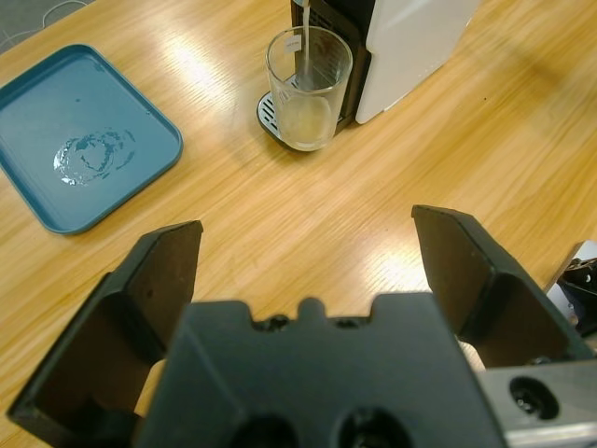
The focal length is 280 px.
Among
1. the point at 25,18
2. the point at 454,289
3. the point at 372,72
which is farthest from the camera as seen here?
the point at 25,18

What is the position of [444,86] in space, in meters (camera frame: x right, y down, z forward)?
(0.185, -0.206, 0.366)

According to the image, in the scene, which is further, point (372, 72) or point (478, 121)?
point (478, 121)

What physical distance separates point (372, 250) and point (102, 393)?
262mm

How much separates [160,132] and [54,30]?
0.249 meters

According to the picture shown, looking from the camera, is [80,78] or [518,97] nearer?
[80,78]

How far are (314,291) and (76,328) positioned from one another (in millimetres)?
230

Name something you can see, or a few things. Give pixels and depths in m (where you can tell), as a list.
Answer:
- clear glass (307, 89)
- coffee (307, 120): 0.266 m
- thin pale stream (306, 35): 0.244 m
- teal tray (79, 154): 0.313 m

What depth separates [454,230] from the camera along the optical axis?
0.298 ft

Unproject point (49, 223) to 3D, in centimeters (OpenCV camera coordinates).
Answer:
(-26.6, -1.9, 28.6)

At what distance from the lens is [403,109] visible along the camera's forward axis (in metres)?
0.352

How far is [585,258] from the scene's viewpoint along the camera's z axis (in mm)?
295

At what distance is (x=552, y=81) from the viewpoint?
37.8cm

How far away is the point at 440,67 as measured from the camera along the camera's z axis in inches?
14.80

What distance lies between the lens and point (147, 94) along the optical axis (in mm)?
343

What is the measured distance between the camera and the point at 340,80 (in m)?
0.235

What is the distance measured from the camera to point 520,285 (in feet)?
0.229

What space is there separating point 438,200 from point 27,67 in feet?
1.809
